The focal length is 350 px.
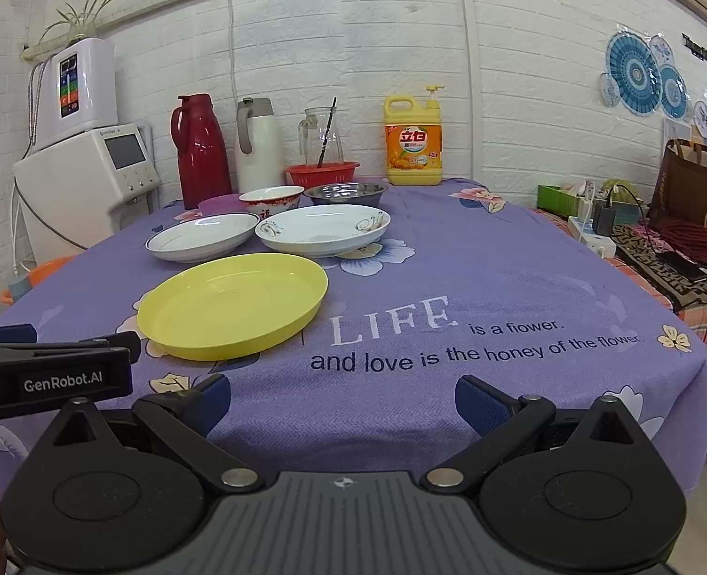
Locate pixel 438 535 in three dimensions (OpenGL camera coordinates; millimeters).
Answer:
(13, -37, -42)

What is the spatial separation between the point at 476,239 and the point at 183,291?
366 mm

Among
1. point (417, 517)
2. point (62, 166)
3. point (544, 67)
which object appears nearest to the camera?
point (417, 517)

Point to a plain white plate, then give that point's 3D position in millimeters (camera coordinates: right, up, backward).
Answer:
(201,235), at (-238, 82, -511)

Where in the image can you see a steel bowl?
[348,192]

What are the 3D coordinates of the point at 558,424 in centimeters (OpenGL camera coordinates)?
(5.4, -3.5, -7.6)

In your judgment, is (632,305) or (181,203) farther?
(181,203)

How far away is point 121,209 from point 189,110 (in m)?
0.331

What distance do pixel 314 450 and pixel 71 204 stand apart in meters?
0.982

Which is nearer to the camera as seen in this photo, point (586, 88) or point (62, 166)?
point (62, 166)

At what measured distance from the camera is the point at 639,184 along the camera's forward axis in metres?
0.928

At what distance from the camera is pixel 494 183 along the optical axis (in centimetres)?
95.6

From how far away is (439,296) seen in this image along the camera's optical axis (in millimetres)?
310

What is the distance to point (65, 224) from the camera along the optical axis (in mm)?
738

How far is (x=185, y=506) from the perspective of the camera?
44 millimetres

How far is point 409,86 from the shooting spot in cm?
84.2

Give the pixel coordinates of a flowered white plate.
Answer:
(321, 229)

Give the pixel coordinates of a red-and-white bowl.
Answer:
(272, 198)

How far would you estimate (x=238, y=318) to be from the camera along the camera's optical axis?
0.295m

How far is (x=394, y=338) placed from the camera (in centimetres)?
25.5

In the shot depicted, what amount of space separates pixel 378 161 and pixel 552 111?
580mm
